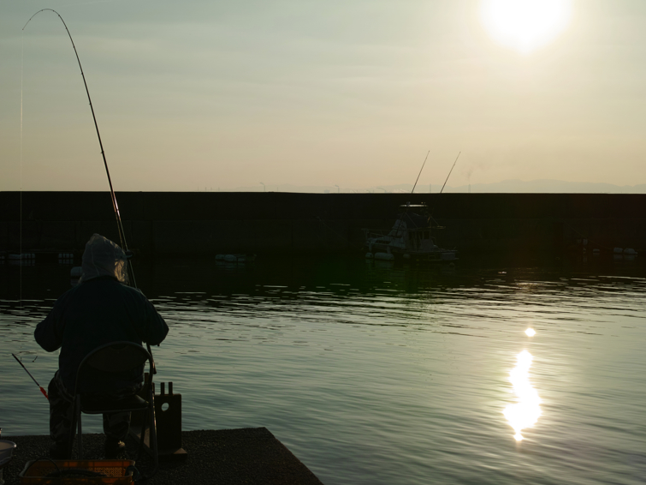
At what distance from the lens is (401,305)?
2207 centimetres

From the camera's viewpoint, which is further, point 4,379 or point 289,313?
point 289,313

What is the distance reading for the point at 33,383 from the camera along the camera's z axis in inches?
397

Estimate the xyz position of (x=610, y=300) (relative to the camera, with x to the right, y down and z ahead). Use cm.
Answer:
(849, 171, 2393)

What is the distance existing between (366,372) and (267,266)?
24214 mm

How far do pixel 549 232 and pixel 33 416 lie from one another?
4401 centimetres

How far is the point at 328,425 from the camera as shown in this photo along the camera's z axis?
8.38 meters

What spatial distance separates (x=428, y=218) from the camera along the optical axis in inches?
1631

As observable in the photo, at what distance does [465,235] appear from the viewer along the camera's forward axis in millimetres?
46398

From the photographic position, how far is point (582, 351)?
1436 centimetres

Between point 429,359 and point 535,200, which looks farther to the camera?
point 535,200

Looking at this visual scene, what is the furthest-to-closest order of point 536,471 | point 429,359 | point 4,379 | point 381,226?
1. point 381,226
2. point 429,359
3. point 4,379
4. point 536,471

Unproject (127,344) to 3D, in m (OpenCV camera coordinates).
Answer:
(-1.15, 0.60, 4.62)

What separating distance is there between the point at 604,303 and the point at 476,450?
54.5ft

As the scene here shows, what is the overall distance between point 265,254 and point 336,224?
15.7ft

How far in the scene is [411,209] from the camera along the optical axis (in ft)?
148

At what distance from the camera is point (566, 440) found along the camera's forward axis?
806cm

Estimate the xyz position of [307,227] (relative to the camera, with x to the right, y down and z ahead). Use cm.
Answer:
(-84, -81, 4285)

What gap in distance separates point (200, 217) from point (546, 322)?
25417 mm

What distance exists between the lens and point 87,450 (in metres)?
5.50

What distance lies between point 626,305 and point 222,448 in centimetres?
1914

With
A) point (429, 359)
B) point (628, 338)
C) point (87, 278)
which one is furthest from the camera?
point (628, 338)

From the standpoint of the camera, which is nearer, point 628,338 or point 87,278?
point 87,278
